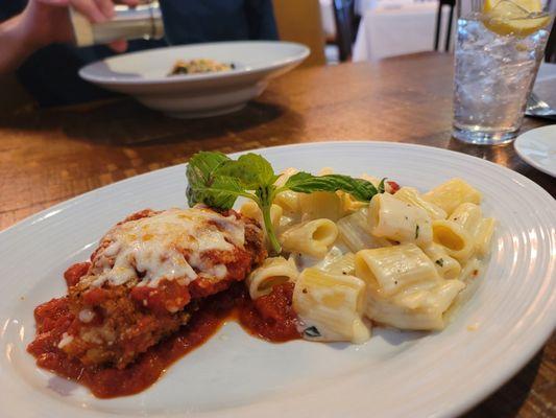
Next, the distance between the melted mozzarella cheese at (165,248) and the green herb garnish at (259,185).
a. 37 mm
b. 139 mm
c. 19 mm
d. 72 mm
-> d
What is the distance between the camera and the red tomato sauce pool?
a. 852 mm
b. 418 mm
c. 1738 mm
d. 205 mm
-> b
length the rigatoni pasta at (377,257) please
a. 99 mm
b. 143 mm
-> b
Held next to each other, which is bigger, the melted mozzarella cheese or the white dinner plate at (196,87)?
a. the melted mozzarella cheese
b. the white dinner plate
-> b
